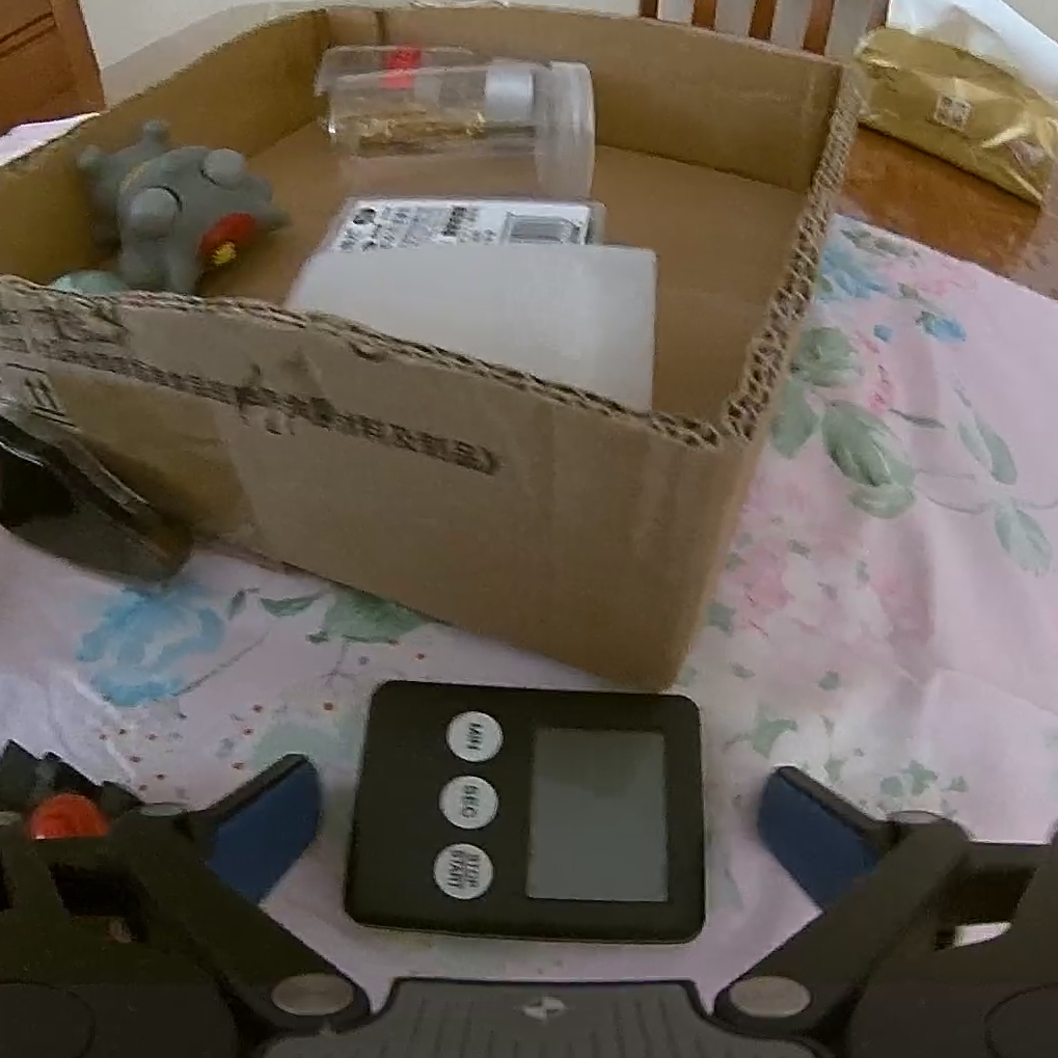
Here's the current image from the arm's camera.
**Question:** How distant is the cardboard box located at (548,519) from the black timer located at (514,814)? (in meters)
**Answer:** About 0.059 meters

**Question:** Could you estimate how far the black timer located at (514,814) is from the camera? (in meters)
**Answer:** About 0.146 meters

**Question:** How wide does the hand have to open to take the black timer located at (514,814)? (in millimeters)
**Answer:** About 68 millimeters

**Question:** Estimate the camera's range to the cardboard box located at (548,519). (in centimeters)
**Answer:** About 12.4 centimeters

